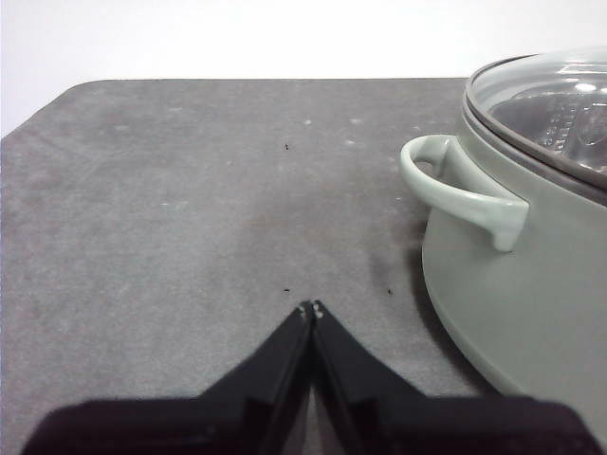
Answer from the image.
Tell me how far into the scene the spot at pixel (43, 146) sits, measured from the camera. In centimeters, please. Estimated at 50.7 cm.
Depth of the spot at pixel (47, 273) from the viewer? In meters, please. I'd estimate 0.323 m.
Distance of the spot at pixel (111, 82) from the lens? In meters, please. Estimated at 0.727 m.
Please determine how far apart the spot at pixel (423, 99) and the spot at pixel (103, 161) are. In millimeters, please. I'd say 458 mm.
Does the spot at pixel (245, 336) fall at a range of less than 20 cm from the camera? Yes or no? No.
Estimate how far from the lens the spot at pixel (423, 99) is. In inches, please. It's roughly 26.0 in from the lens.
